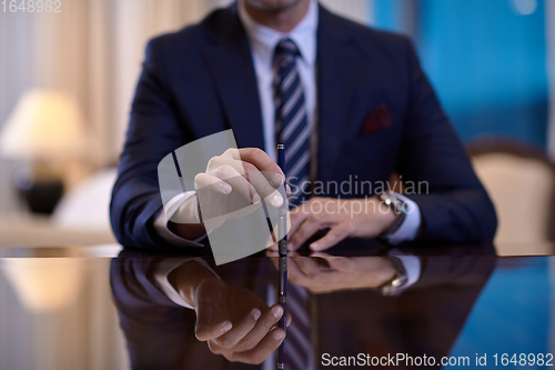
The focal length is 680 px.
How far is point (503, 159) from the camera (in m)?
1.371
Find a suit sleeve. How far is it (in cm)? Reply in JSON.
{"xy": [145, 155], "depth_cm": 98.6}
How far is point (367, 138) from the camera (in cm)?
106.5
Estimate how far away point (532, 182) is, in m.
1.312
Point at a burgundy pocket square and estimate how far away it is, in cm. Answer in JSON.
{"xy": [376, 120], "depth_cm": 106.9}
